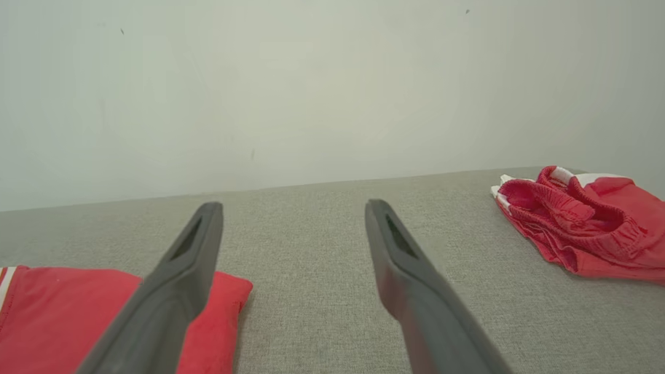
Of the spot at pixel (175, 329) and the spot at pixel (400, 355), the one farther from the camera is the spot at pixel (400, 355).
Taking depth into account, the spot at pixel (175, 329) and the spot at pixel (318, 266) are 25.2cm apart.
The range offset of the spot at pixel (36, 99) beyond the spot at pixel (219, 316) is 40.1cm.
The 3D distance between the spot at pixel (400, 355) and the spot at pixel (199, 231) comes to 19.1cm.
